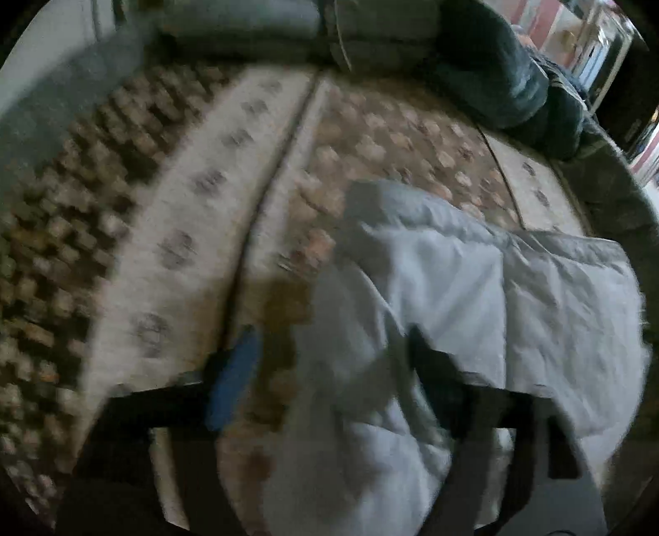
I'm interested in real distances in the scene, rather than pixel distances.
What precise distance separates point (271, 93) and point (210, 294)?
1.422ft

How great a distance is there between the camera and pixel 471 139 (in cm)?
44.8

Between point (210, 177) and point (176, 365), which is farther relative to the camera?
point (210, 177)

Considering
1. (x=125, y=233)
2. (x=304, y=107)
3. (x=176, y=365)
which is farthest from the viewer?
(x=304, y=107)

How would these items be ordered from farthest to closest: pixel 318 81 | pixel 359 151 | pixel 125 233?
1. pixel 318 81
2. pixel 359 151
3. pixel 125 233

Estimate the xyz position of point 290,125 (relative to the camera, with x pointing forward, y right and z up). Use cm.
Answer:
(37.7, -6.5, 23.5)

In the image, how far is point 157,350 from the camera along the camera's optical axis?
20.1 centimetres

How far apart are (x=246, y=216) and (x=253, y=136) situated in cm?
16.4

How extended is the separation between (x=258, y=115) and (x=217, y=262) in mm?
296

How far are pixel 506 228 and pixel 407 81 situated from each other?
0.52m

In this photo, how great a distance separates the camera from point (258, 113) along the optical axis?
38.9 cm

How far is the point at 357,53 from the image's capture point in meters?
0.48

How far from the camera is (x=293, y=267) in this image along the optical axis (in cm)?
25.9

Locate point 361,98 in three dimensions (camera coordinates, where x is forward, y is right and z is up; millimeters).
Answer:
(460, 68, 362)

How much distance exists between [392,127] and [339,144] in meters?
0.13

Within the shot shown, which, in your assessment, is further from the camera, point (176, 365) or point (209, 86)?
point (209, 86)

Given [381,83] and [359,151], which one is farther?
[381,83]

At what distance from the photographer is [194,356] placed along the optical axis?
0.20 m

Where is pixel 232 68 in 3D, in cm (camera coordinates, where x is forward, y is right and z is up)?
(49.9, -26.2, 53.2)

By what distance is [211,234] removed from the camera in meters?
0.27

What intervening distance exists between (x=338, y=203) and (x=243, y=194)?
11.9cm

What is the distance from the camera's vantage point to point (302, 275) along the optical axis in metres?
0.26

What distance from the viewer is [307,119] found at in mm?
391
